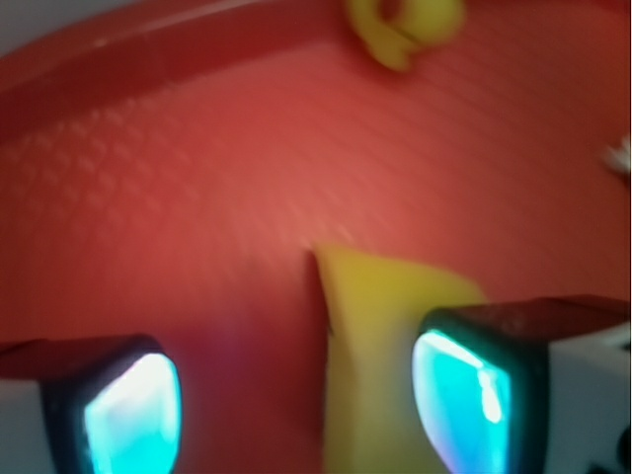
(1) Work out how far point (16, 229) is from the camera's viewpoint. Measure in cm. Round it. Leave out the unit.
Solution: 9
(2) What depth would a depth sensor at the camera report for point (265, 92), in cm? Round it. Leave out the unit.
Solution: 10
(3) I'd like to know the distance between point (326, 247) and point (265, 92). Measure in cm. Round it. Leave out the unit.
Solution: 5
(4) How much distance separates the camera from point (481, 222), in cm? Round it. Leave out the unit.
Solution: 10
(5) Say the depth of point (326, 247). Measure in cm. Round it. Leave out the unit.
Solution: 9
